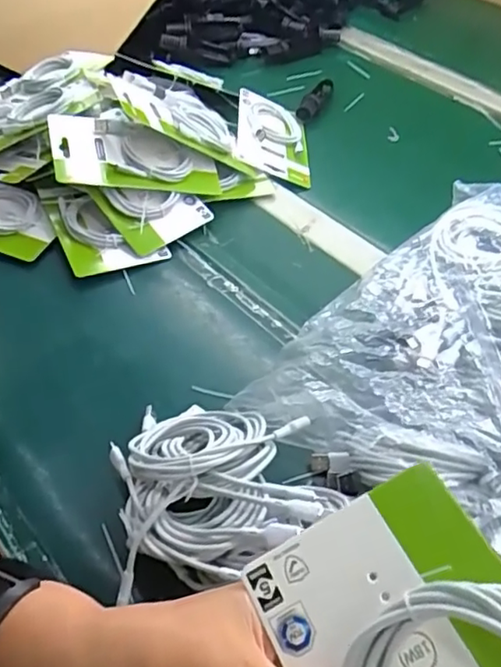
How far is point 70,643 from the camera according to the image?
246mm

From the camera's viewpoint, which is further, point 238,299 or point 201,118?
point 201,118

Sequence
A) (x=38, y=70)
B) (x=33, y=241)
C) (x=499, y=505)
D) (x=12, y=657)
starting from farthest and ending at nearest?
(x=38, y=70) → (x=33, y=241) → (x=499, y=505) → (x=12, y=657)

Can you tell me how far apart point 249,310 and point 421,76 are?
0.611 metres

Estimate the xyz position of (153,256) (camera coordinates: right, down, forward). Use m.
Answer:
(-0.100, -0.080, 0.605)

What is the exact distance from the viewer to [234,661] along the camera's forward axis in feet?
0.765

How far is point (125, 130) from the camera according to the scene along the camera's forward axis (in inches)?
24.72

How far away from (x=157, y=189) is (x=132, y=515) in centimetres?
35.5

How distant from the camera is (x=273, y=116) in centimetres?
77.9

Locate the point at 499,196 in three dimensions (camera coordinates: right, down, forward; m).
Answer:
(0.229, -0.127, 0.538)

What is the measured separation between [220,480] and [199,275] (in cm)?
26.1

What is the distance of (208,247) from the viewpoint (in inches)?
24.98

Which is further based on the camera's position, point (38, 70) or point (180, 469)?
point (38, 70)

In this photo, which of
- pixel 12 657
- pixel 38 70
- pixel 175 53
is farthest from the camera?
pixel 175 53

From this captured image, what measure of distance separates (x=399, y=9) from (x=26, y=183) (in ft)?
2.672

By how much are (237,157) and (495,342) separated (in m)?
0.379

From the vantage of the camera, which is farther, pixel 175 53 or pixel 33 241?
pixel 175 53

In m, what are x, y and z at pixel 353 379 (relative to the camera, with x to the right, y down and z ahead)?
(0.069, 0.030, 0.398)

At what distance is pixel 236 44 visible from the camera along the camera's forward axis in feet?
3.022

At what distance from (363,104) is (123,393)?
2.003 feet

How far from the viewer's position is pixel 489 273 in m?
0.463

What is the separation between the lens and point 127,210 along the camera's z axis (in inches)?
24.24

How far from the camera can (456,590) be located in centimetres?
23.5
